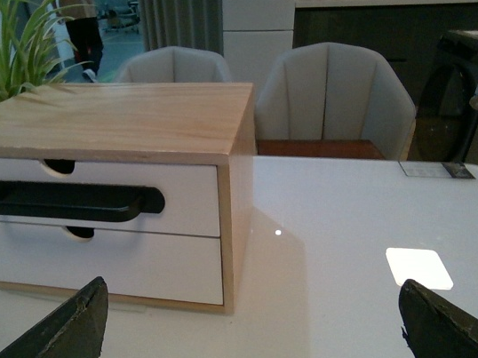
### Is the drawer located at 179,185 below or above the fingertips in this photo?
Above.

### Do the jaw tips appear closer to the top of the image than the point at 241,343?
Yes.

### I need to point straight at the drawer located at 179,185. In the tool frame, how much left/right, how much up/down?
Left 5.1 cm / down 7.8 cm.

